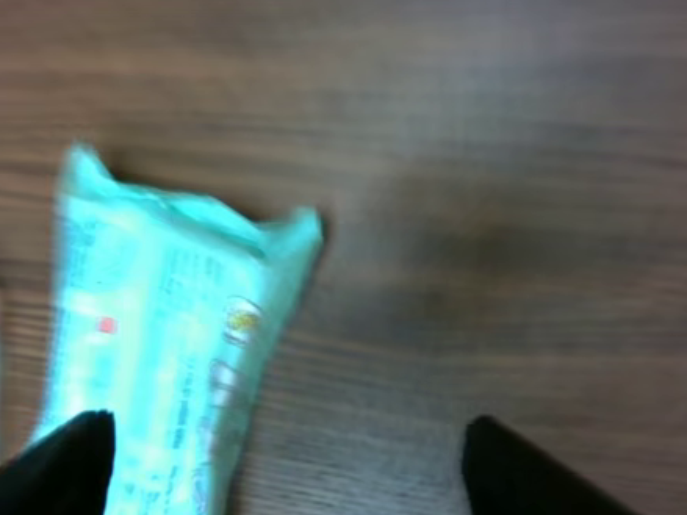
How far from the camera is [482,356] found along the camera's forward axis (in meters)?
0.150

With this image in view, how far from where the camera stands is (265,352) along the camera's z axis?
15.8 centimetres

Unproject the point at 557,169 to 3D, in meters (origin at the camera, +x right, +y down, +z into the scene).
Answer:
(0.057, -0.023, 0.141)

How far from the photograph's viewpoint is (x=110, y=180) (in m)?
0.153

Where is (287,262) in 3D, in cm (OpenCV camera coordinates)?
(-1.7, 0.1, 15.0)

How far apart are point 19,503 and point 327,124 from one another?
118 mm

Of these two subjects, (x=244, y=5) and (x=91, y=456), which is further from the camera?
(x=244, y=5)

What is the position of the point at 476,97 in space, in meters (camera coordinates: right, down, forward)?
(0.036, -0.044, 0.142)

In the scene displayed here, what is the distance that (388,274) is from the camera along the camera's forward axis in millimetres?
151

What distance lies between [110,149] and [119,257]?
0.041m

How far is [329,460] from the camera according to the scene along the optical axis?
16.1 cm

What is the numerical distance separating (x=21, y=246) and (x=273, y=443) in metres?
0.112

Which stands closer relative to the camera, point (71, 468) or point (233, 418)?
point (71, 468)

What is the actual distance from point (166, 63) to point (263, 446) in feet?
0.414

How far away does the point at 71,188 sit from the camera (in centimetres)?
15.2

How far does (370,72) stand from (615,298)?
91 millimetres

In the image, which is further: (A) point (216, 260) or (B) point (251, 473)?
(B) point (251, 473)

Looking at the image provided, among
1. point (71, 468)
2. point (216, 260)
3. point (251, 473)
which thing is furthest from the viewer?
point (251, 473)

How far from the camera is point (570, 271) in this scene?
0.144 metres

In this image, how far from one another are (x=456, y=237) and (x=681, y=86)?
2.58 inches

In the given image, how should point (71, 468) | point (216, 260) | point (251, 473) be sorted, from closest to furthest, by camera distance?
point (71, 468) → point (216, 260) → point (251, 473)

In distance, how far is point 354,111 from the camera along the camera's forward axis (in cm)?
14.7

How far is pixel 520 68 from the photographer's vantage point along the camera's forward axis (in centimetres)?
14.0
